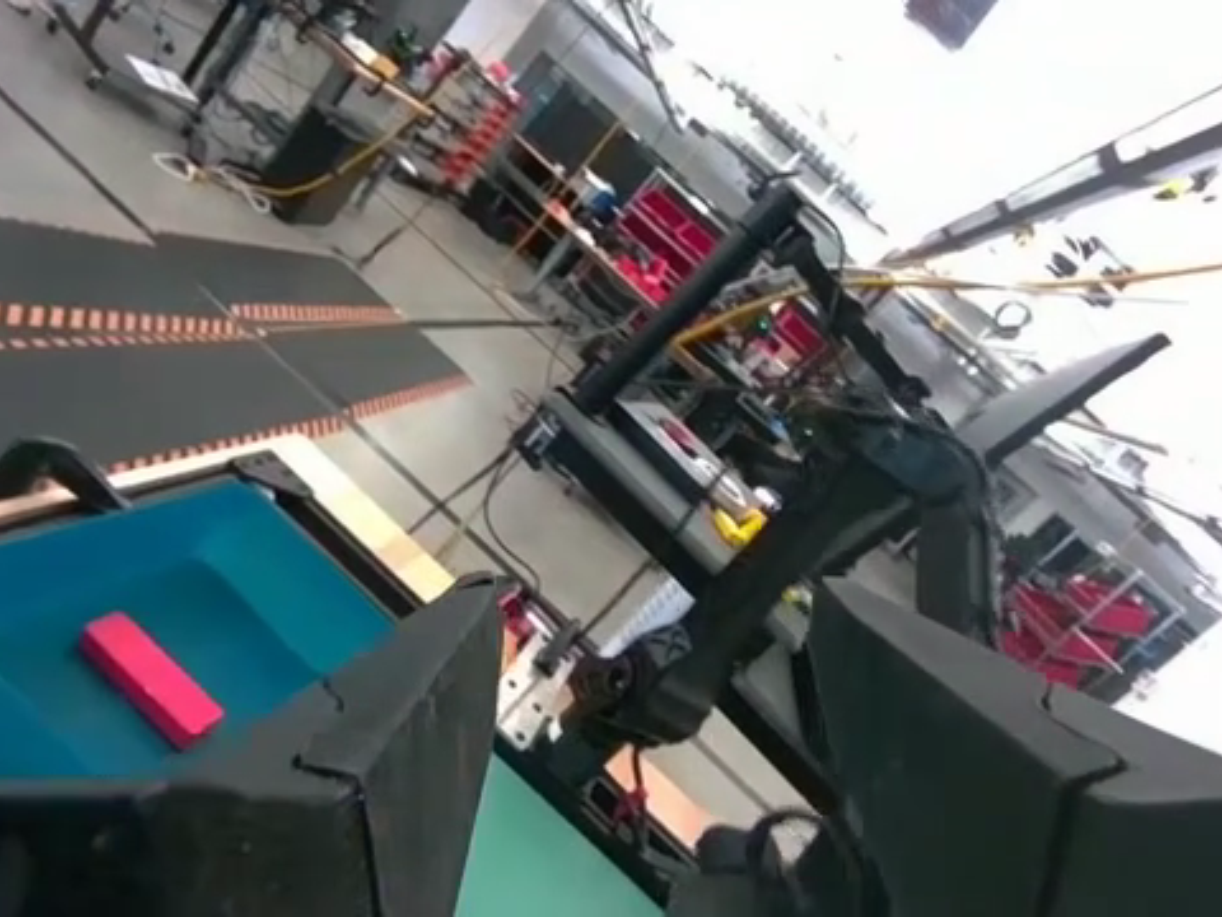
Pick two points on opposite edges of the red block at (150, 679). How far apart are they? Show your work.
Physical size ~ 9.3 cm
Edge pixels: (94, 621), (204, 735)
Size in the image = sqrt((204 - 94)**2 + (735 - 621)**2) = 158 px
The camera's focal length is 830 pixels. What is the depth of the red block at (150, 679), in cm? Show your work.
Depth = focal length * physical size / size in the image = 830 * 9.3 / 158 = 48.9 cm
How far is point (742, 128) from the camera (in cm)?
484.7
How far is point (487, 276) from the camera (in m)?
5.376
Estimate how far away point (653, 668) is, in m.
0.633
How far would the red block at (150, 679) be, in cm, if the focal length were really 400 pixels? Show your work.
Depth = focal length * physical size / size in the image = 400 * 9.3 / 158 = 23.5 cm
